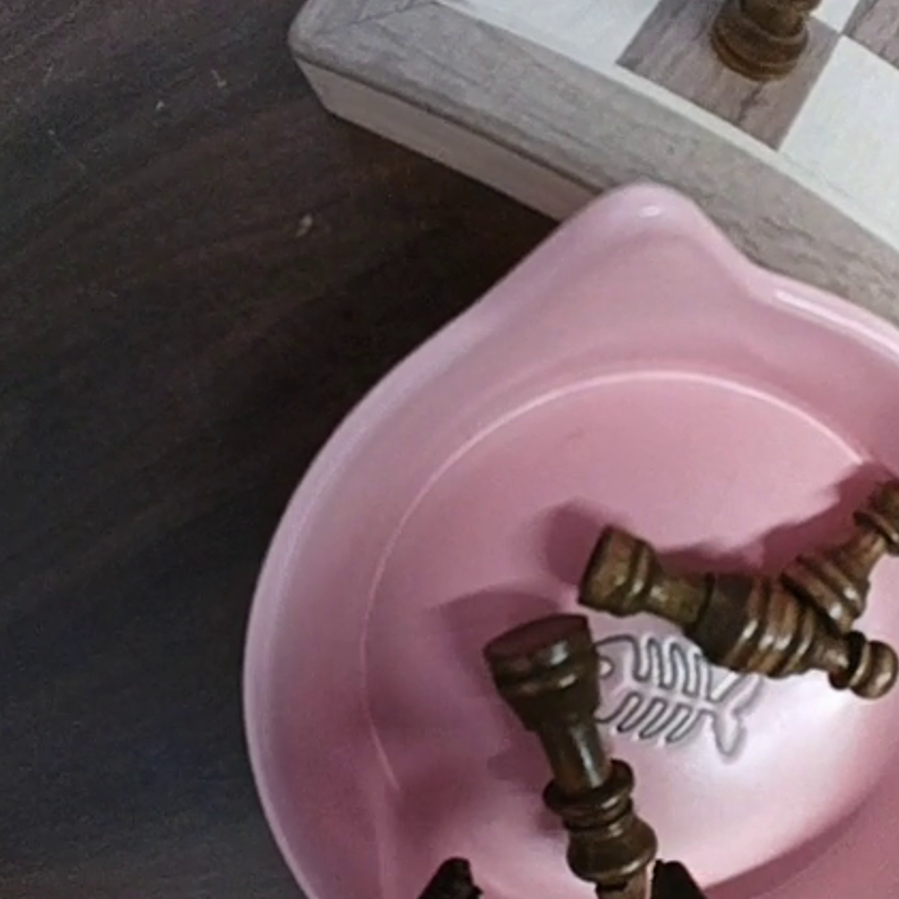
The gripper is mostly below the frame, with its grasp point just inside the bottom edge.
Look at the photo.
How far up or down in the gripper frame must the TCP shift to be aligned with the pink bowl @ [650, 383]? Answer in a sentence.
In the tool frame, the up-or-down offset from the tool line to the pink bowl is 5.9 centimetres up.
Work out how the tool tip must move in its own frame to touch the dark brown pawn @ [829, 579]. Answer in a sentence.
To touch the dark brown pawn @ [829, 579], the robot must shift its gripper 4.3 centimetres right, 3.2 centimetres up and 3.6 centimetres forward.
Please report the distance between the lens and the pink bowl. Answer in a sentence.
The camera sees the pink bowl at a depth of 11.8 centimetres.
To center the gripper on the pink bowl, go left or right? Answer in a sentence.
With respect to the fingers, the pink bowl is located on the right.
